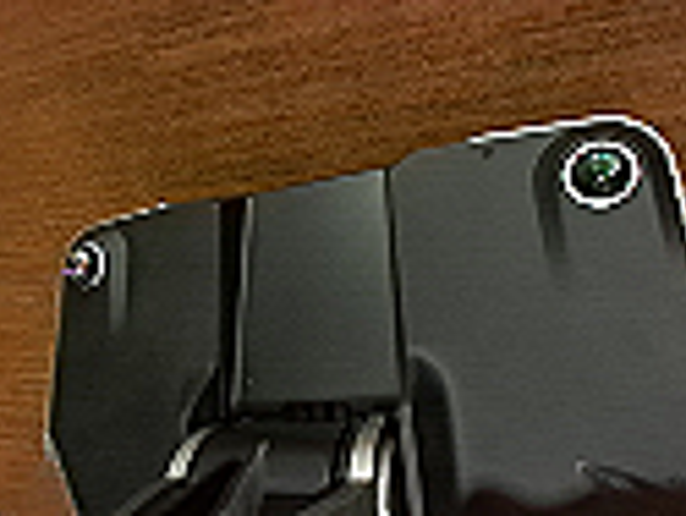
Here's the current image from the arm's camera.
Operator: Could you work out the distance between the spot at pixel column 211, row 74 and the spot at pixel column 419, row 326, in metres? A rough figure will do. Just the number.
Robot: 0.50
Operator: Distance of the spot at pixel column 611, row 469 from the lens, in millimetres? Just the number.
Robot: 350
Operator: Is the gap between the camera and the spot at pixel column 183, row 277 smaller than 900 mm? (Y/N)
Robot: Y
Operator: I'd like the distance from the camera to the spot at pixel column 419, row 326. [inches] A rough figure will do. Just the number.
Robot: 17
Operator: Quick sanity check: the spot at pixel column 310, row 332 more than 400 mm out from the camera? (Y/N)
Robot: Y
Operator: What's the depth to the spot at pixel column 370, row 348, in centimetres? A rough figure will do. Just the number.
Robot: 47
